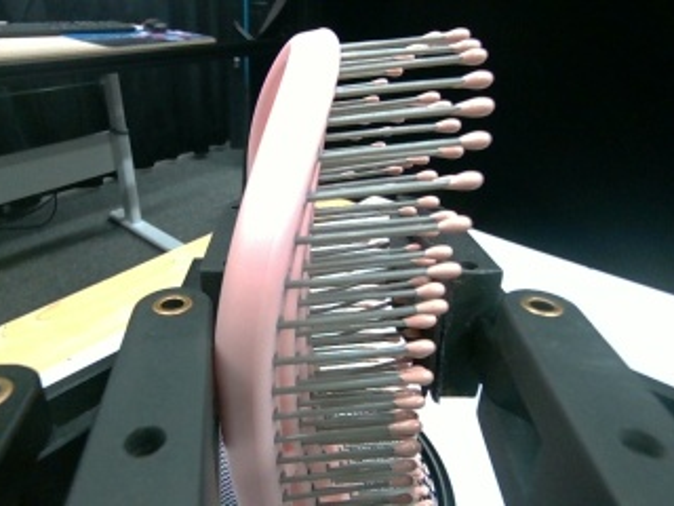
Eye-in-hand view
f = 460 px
- viewer distance to point <635, 230>: 0.85 metres
- closer to viewer point <207, 30> vs point <211, 148>: point <207, 30>
- estimated depth of point <668, 117>: 0.77 metres
